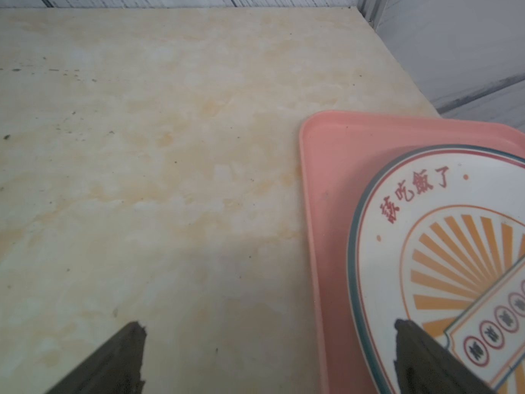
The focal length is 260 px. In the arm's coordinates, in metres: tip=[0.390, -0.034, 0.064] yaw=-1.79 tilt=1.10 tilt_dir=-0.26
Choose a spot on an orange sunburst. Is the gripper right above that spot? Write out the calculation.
Orange sunburst: pixel (465, 237)
Where the gripper would land: (264, 343)
Error right in the picture ≈ 0.126 m
Error up in the picture ≈ 0.056 m
Picture right, in the arm's axes = (cos(yaw), sin(yaw)) = (cos(-1.79), sin(-1.79)) = (-0.217, -0.976)
Picture up, in the arm's axes = (-sin(yaw), cos(yaw)) = (0.976, -0.217)
Move = error right × picture right + error up × picture up = 0.126 × (-0.217, -0.976) + 0.056 × (0.976, -0.217) = (0.027, -0.135) m
New position = tip + move = (0.390, -0.034) + (0.027, -0.135) = (0.417, -0.169) m
Distance to move = √(0.027² + (-0.135)²) = 0.138 m
Lined up (within 0.02 m)? 0.138 ≥ 0.02, so no
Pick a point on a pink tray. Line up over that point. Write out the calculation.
Pink tray: pixel (330, 158)
Where the gripper would land: (264, 343)
Error right in the picture ≈ 0.048 m
Error up in the picture ≈ 0.118 m
Picture right, in the arm's axes = (cos(yaw), sin(yaw)) = (cos(-1.79), sin(-1.79)) = (-0.217, -0.976)
Picture up, in the arm's axes = (-sin(yaw), cos(yaw)) = (0.976, -0.217)
Move = error right × picture right + error up × picture up = 0.048 × (-0.217, -0.976) + 0.118 × (0.976, -0.217) = (0.105, -0.072) m
New position = tip + move = (0.390, -0.034) + (0.105, -0.072) = (0.495, -0.106) m
Distance to move = √(0.105² + (-0.072)²) = 0.127 m
Already lined up (within 0.02 m)? 0.127 ≥ 0.02, so no
